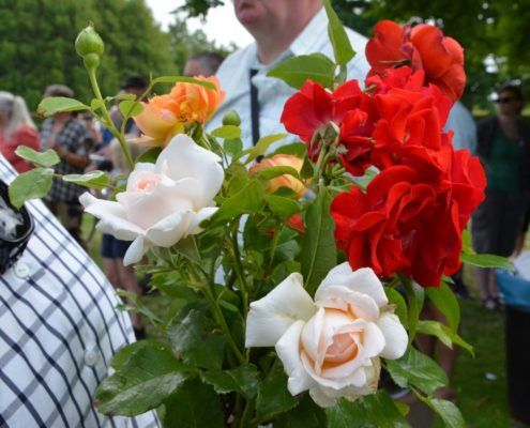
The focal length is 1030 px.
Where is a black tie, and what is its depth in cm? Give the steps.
Position in the image: (254, 108)
Edge pixels: (253, 69), (255, 144)
Apparent span = √((255 - 253)² + (144 - 69)²) = 75 px
Actual span ≈ 19.2 cm
Distance from the camera = focal length × actual span / apparent span = 1030 × 19.2 / 75 = 263.7 cm
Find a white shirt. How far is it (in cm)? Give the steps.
Position in the image: (276, 87)
Edge pixels: (208, 123), (353, 31)
Apparent span = √((353 - 208)² + (123 - 31)²) = 172 px
Actual span ≈ 43.5 cm
Distance from the camera = focal length × actual span / apparent span = 1030 × 43.5 / 172 = 260.5 cm
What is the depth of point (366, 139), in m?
1.450
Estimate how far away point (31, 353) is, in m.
1.647
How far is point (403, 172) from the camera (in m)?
1.424
